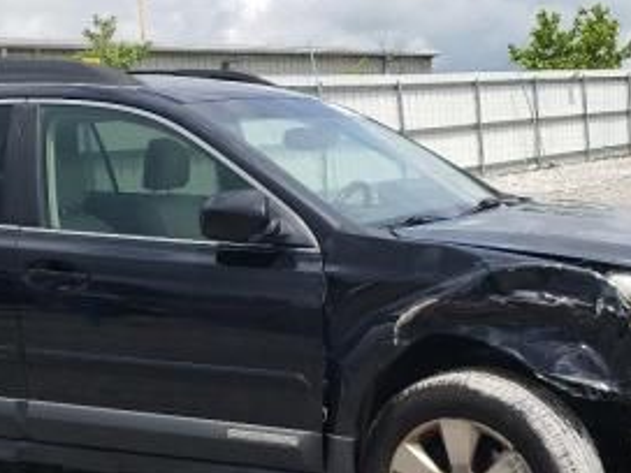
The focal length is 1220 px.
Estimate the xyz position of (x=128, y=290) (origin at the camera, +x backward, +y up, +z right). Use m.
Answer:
(-4.33, -0.19, -0.66)

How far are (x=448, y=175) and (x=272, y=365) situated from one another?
1.44m

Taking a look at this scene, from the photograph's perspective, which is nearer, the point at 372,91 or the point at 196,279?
the point at 196,279

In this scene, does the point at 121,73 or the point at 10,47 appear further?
the point at 10,47

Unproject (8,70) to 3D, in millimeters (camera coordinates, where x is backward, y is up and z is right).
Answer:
(-4942, 657, -1227)

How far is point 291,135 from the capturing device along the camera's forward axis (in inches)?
184

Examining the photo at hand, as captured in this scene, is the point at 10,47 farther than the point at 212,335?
Yes

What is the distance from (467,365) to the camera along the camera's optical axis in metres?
3.98

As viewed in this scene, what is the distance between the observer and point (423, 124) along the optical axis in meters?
23.8

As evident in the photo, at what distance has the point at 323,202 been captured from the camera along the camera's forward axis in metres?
4.22

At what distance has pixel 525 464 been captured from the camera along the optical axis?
371 centimetres

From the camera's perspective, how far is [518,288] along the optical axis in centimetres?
382

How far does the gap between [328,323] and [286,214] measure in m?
0.41

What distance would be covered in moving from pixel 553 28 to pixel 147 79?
153 ft

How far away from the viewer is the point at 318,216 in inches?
163

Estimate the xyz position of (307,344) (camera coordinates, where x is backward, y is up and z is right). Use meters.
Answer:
(-4.07, -0.36, -0.03)

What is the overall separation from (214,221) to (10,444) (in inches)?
53.1

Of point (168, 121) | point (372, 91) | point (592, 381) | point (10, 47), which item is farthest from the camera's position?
point (10, 47)

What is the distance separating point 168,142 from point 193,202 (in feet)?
0.87

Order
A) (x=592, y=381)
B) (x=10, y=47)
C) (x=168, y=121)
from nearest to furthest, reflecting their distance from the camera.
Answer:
(x=592, y=381) → (x=168, y=121) → (x=10, y=47)

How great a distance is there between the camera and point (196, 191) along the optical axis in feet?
14.3

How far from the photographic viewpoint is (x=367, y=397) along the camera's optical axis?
401cm

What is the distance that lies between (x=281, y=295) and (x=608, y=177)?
21.6 metres
